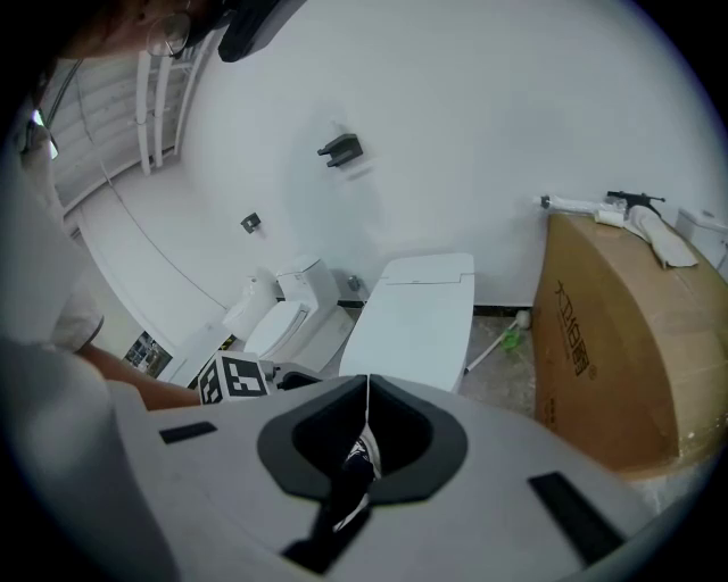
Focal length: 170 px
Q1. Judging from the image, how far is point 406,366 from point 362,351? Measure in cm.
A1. Around 15 cm.

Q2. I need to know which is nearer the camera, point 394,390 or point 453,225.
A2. Point 394,390.

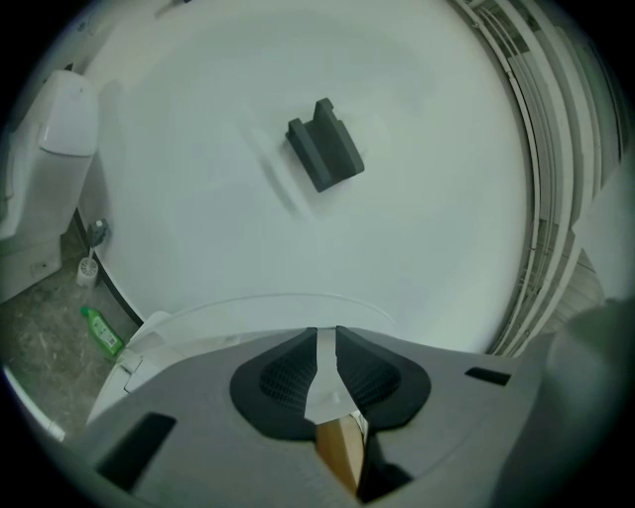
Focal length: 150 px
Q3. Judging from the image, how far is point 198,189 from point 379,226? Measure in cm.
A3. Around 51 cm.

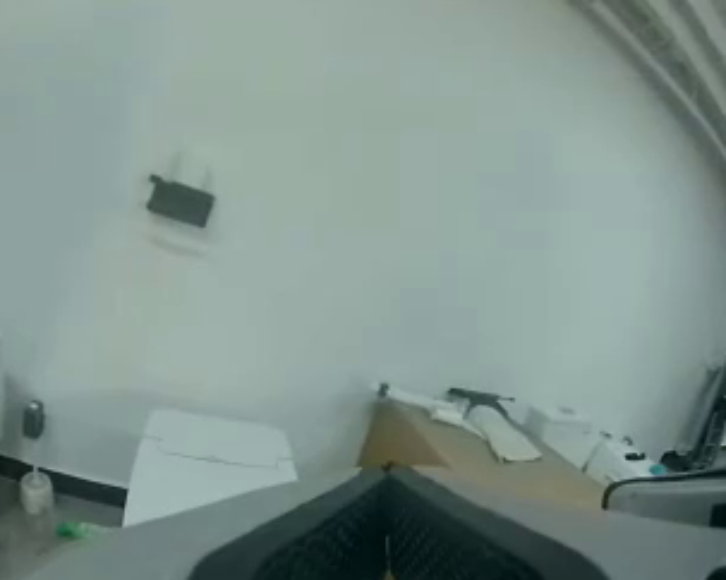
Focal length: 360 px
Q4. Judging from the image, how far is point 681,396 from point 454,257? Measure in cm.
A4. Around 261 cm.

